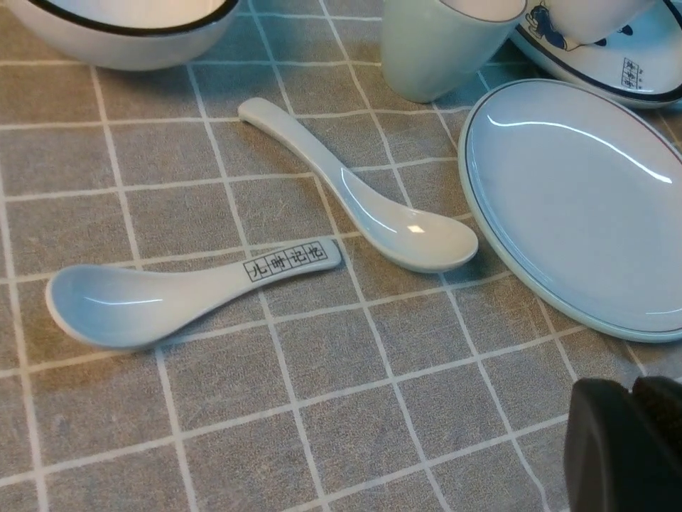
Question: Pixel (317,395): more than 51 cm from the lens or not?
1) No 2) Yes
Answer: 1) No

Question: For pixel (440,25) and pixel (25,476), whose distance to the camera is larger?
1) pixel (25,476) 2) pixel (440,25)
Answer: 2) pixel (440,25)

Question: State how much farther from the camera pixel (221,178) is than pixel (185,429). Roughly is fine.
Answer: 7 cm

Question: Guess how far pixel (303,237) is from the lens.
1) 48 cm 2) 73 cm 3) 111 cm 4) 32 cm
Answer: 4) 32 cm

